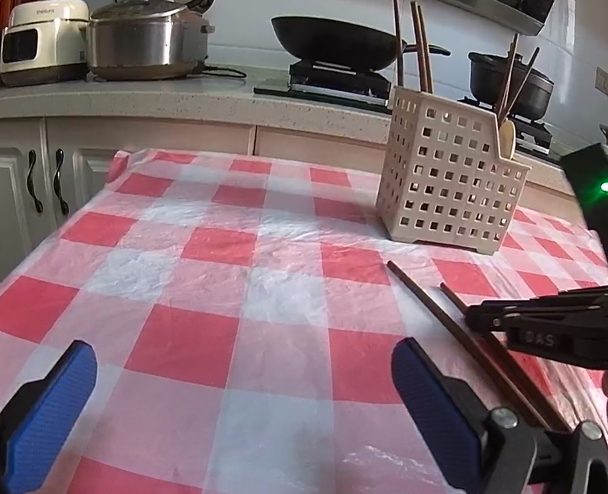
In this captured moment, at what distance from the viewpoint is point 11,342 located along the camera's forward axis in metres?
0.155

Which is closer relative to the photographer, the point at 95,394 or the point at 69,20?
the point at 95,394

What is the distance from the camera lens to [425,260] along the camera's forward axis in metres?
0.334

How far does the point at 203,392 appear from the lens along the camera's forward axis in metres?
0.167

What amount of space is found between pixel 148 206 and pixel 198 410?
242 millimetres

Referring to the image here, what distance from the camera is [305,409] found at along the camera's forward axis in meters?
0.170

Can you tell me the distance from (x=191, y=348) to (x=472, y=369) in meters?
0.179

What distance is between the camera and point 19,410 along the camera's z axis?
5.9 centimetres

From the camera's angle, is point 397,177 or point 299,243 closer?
point 299,243

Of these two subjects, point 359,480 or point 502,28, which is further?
point 502,28

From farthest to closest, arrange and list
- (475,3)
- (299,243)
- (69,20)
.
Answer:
(475,3) → (69,20) → (299,243)

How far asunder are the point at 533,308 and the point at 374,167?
0.406 metres

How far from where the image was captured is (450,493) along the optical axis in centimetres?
13.4

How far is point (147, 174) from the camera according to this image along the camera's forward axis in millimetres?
416

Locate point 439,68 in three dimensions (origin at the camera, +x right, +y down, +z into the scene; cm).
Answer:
(45.3, -55.7, 100.2)

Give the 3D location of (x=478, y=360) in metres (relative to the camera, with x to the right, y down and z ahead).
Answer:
(0.122, 0.076, 0.218)

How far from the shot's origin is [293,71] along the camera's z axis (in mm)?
667

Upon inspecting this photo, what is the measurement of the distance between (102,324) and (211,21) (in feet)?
3.375

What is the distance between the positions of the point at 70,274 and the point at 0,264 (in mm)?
672

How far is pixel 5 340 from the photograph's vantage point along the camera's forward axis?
154mm

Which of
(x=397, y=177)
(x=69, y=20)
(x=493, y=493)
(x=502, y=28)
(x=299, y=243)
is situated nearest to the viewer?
(x=493, y=493)

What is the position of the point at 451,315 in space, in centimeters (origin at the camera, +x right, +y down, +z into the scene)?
(11.6, 5.2, 26.2)

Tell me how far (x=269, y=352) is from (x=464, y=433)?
0.470ft
